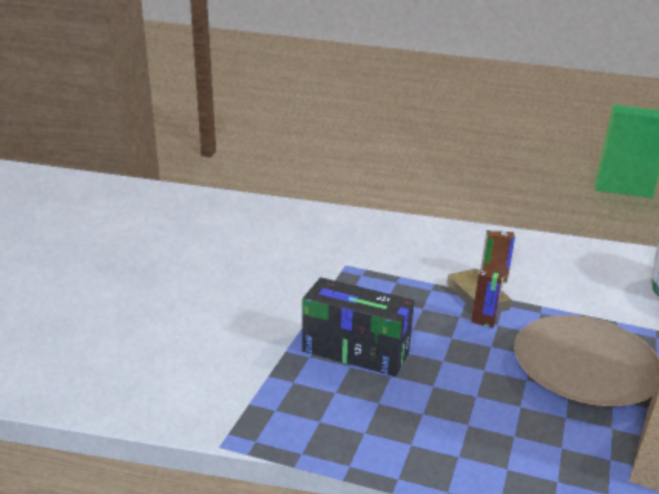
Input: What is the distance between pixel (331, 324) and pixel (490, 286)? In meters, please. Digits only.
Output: 0.182
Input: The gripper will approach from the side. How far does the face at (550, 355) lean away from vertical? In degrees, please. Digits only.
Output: 90
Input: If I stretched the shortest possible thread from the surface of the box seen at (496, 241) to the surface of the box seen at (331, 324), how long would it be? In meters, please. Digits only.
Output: 0.179
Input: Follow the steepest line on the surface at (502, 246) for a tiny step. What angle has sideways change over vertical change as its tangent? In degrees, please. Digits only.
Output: 0
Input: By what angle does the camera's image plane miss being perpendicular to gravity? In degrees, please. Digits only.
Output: 61
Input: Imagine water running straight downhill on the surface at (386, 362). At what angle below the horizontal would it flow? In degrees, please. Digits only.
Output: 90
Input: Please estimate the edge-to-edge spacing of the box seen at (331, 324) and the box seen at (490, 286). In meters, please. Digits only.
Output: 0.094
